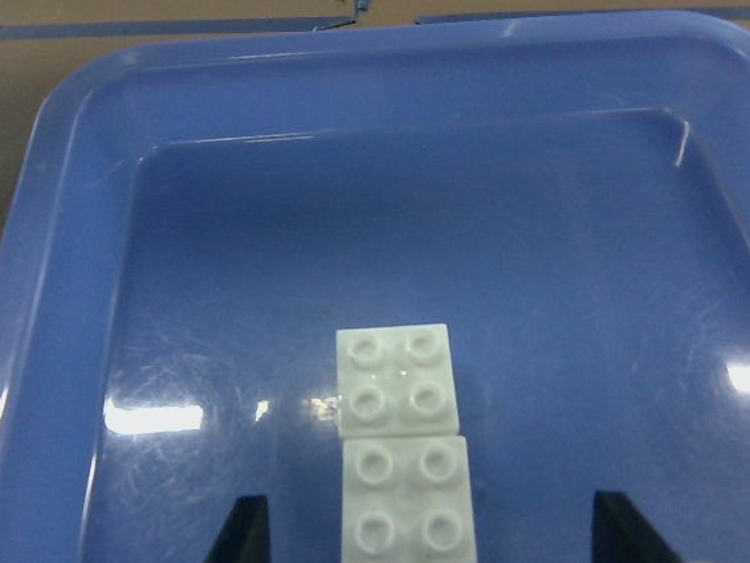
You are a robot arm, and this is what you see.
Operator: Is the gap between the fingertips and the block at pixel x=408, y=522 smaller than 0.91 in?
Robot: Yep
